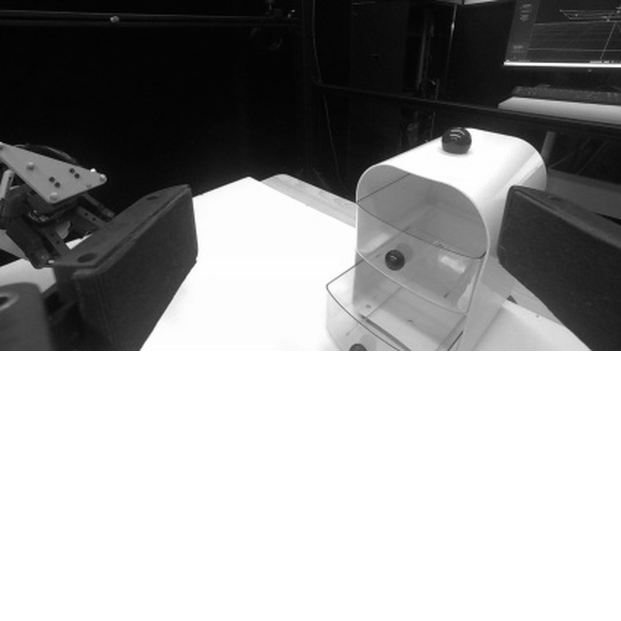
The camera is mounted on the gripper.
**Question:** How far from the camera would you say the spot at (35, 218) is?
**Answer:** About 0.325 m

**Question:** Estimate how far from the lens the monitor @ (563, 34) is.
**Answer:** About 1.246 m

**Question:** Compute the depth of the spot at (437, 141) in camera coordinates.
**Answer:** About 0.307 m

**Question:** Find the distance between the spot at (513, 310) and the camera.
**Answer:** About 0.370 m

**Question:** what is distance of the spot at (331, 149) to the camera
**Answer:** About 1.594 m

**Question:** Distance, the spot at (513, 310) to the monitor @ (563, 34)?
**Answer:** About 1.363 m

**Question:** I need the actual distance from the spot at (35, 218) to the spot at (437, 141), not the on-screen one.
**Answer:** About 0.413 m

